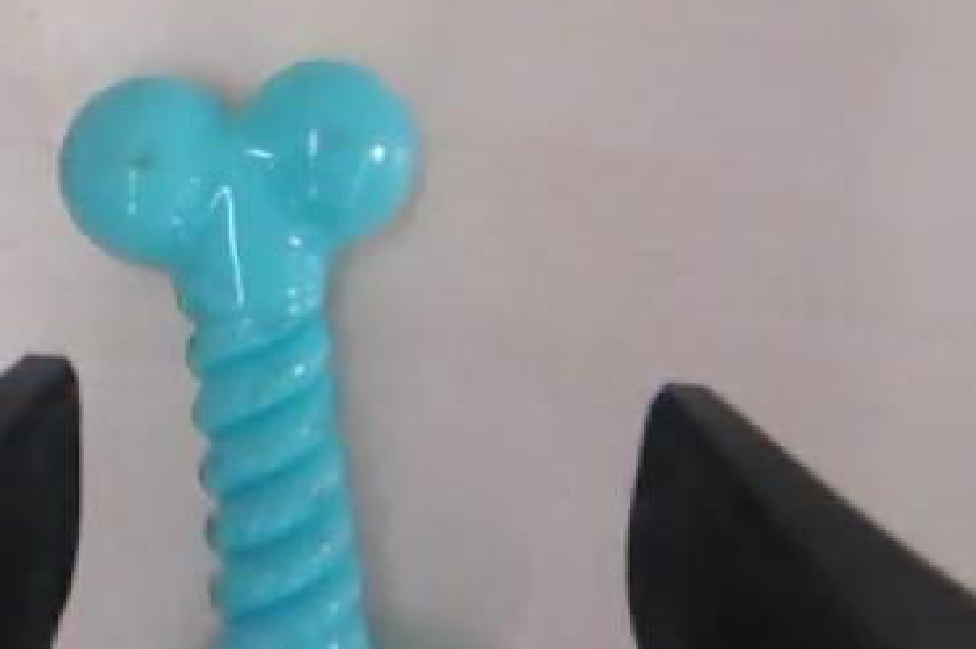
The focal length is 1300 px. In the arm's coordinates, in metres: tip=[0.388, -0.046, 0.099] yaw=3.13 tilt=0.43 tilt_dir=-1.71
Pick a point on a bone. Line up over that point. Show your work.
Bone: pixel (262, 433)
Going straight down, the gripper lands at: (298, 384)
Gap right in the image: about -0.005 m
Gap up in the image: about -0.008 m
Image right, in the arm's axes = (cos(yaw), sin(yaw)) = (cos(3.13), sin(3.13)) = (-1.000, 0.012)
Image up, in the arm's axes = (-sin(yaw), cos(yaw)) = (-0.012, -1.000)
Move = gap right * image right + gap up * image up = -0.005 * (-1.000, 0.012) + (-0.008) * (-0.012, -1.000) = (0.005, 0.008) m
New position = tip + move = (0.388, -0.046) + (0.005, 0.008) = (0.393, -0.038) m
Length of the move = sqrt(0.005^2 + 0.008^2) = 0.009 m
Already lined up (within 0.02 m)? 0.009 < 0.02, so yes
